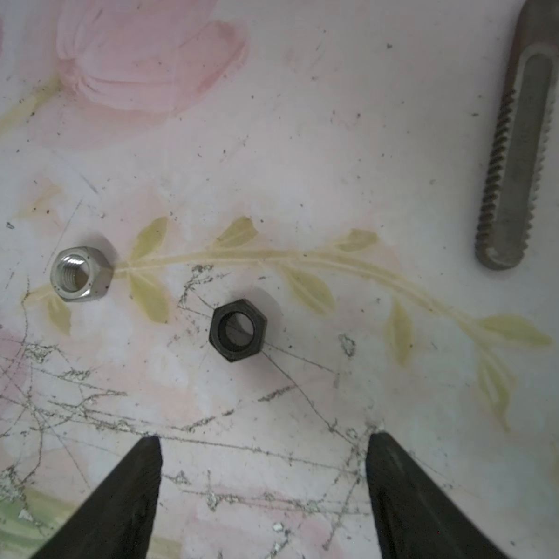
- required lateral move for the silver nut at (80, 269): left
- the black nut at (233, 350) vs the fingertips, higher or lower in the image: higher
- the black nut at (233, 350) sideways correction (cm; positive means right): -1.3
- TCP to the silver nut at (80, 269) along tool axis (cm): 7.8
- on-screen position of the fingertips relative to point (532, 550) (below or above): above
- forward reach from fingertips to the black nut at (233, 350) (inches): 1.8
